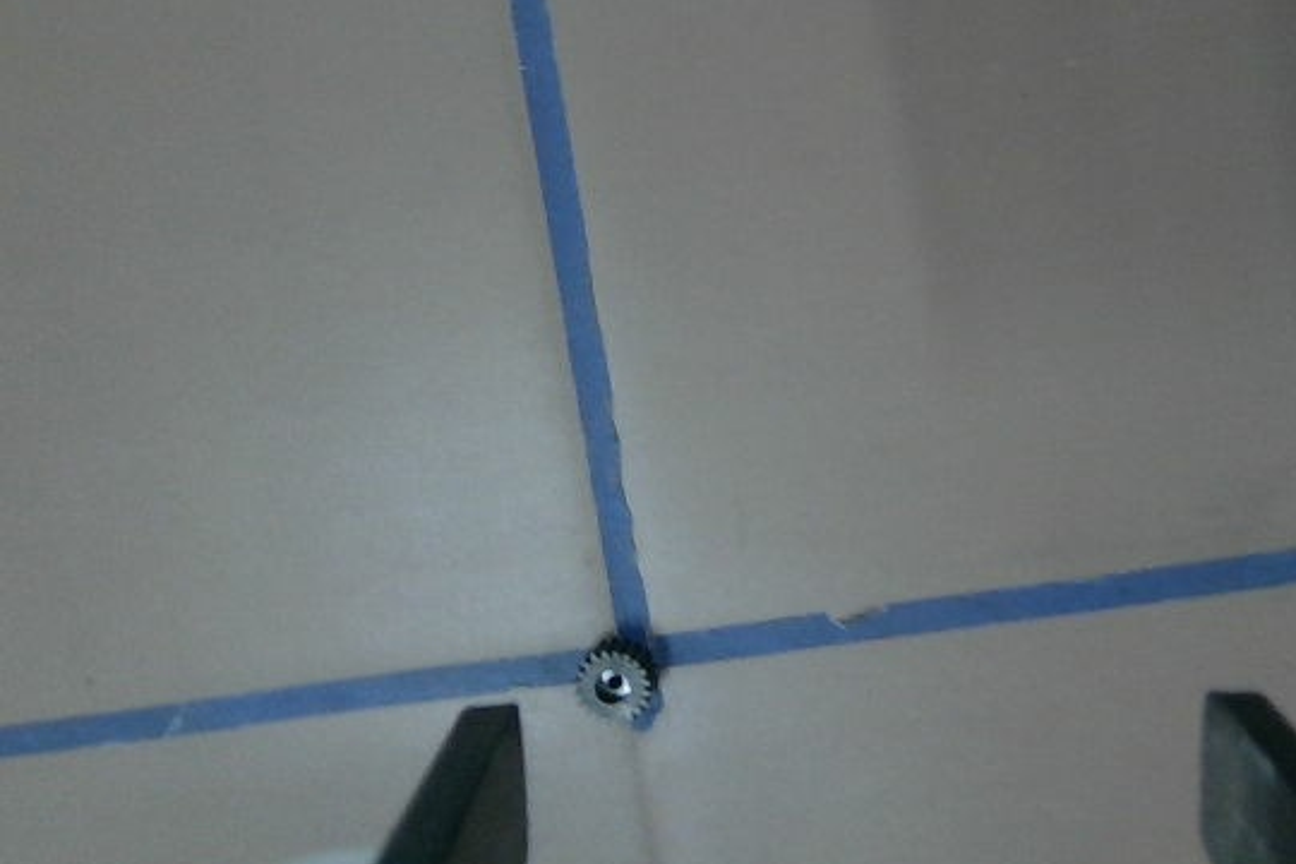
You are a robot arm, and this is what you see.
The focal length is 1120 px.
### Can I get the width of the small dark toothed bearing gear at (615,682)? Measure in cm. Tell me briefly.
About 2.3 centimeters.

